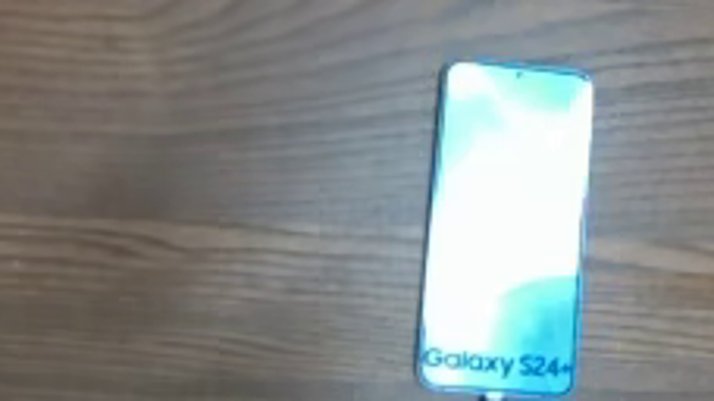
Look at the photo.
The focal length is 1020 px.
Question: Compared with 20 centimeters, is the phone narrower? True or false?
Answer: true

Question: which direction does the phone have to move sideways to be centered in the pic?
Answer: left

